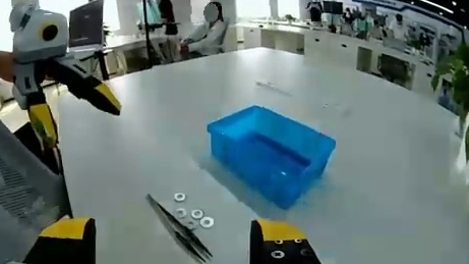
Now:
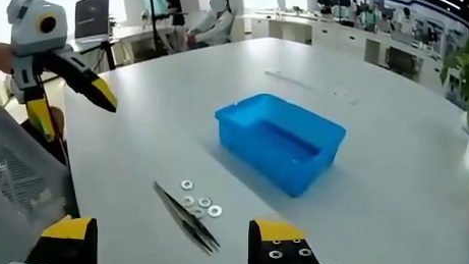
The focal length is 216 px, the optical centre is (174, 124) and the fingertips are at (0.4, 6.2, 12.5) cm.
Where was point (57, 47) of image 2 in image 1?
[58, 55]
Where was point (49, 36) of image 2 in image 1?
[50, 44]
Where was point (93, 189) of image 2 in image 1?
[87, 198]
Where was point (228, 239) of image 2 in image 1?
[220, 248]
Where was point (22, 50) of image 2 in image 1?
[25, 57]
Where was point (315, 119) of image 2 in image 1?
[306, 131]
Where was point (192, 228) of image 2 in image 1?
[185, 239]
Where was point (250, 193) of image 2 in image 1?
[242, 205]
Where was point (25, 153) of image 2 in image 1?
[20, 162]
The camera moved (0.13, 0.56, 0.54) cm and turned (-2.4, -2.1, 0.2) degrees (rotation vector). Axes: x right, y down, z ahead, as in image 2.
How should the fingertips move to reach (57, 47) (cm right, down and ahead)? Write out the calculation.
In image 1: (58, 55)
Lens distortion: too large to triangulate
Depth by eye ≈ 25.3 cm
Right of the camera ≈ -16.2 cm
Down from the camera ≈ -10.7 cm
Offset = (right, down, depth) − fingertips = (-16.2, -10.7, 25.3) − (0.4, 6.2, 12.5) = (-16.6, -16.9, 12.8) cm
Between the fingers? no
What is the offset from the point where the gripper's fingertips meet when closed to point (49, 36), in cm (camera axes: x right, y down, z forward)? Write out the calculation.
In image 1: (50, 44)
Lens distortion: too large to triangulate
Depth by eye ≈ 22.6 cm
Right of the camera ≈ -16.1 cm
Down from the camera ≈ -11.3 cm
Offset = (right, down, depth) − fingertips = (-16.1, -11.3, 22.6) − (0.4, 6.2, 12.5) = (-16.5, -17.5, 10.1) cm
Between the fingers? no
